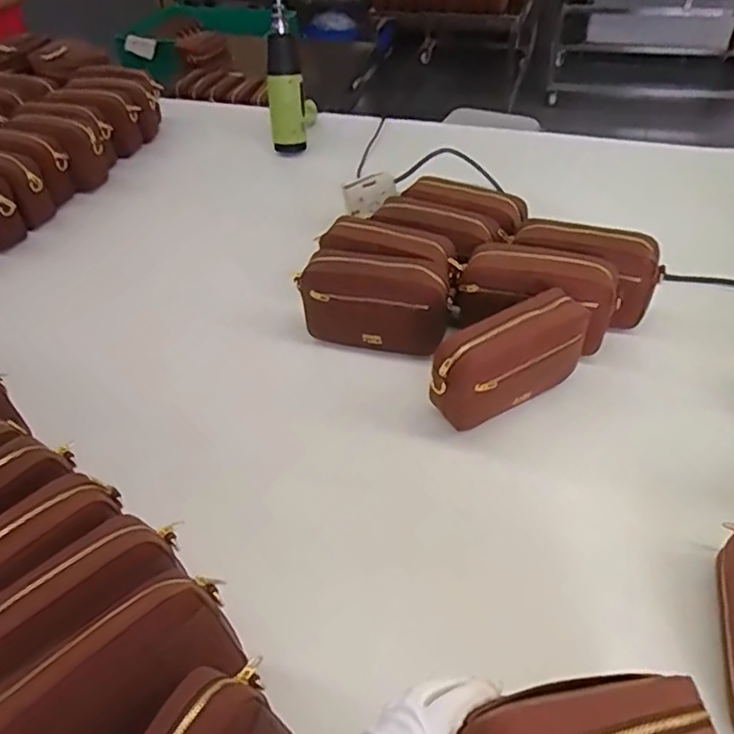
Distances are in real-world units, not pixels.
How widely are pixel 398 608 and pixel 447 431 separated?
217mm

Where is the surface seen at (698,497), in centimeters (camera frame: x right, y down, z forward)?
(35.2, 13.9, 64.4)

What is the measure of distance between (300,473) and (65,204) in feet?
2.45

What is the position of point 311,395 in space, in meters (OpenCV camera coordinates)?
(-0.072, 0.037, 0.795)

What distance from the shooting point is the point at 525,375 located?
2.259ft

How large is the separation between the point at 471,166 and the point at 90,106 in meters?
0.75

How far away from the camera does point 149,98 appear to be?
1243 mm

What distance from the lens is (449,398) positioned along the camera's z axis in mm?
683

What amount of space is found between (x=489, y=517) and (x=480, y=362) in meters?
0.19

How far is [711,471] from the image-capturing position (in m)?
0.66

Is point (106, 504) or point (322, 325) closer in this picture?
point (106, 504)

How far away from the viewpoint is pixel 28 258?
108.0 centimetres

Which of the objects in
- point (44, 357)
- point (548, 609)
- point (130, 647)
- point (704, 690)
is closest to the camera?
point (130, 647)

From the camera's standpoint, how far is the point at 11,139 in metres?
1.07

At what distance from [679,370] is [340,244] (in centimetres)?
46.6

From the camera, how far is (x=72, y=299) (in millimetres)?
1153

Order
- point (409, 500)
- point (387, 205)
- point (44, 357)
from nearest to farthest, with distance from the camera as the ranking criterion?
point (409, 500)
point (387, 205)
point (44, 357)

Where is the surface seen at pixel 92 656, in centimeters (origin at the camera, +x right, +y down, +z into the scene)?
(-20.2, 21.3, 44.7)

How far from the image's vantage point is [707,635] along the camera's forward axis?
55.7 cm

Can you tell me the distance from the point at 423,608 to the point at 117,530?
342 mm

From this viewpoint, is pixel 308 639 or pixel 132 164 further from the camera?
pixel 132 164

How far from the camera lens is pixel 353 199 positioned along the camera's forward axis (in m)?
0.98

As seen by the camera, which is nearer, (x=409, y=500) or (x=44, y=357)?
(x=409, y=500)
